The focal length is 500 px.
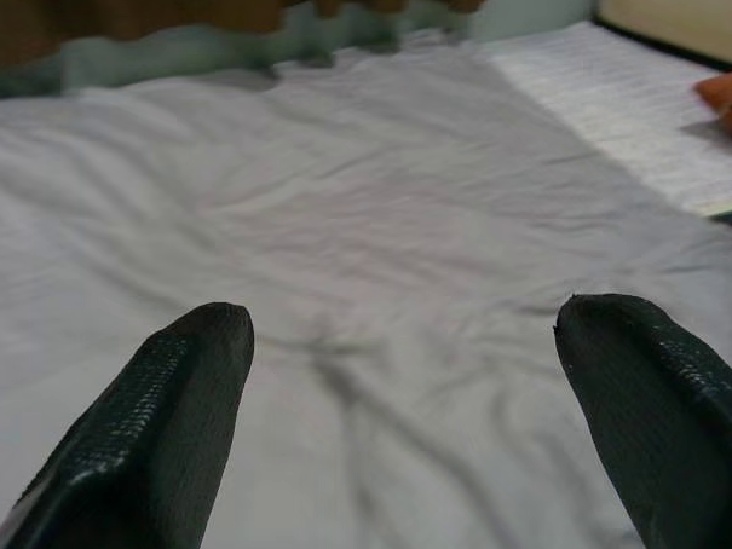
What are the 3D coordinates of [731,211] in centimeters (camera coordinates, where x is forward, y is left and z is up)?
(59.2, -45.2, 7.9)

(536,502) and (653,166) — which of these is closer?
(536,502)

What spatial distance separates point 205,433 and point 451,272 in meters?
0.450

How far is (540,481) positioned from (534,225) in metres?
0.335

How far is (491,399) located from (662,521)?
282mm

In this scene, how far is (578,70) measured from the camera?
935 mm

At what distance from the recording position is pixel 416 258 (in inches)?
20.86

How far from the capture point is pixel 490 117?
2.554 ft

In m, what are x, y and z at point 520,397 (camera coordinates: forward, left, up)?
(0.350, -0.112, -0.089)

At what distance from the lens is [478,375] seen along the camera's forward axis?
14.15 inches

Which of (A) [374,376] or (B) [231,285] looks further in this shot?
(B) [231,285]

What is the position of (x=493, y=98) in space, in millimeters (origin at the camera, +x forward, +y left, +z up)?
(819, -214, 297)

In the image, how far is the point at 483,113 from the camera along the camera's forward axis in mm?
788

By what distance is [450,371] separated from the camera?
1.173ft

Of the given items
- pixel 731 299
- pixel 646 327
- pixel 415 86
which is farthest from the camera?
pixel 415 86

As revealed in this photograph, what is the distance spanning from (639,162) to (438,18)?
0.540m

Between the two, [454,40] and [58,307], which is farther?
[454,40]

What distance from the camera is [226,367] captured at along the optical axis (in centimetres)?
8.6

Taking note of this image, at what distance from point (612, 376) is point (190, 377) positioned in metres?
0.067

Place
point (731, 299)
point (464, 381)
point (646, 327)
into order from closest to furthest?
1. point (646, 327)
2. point (464, 381)
3. point (731, 299)

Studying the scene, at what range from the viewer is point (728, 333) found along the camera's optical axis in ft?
1.313

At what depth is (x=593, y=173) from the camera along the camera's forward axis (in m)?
0.648

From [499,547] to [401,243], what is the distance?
0.335 meters
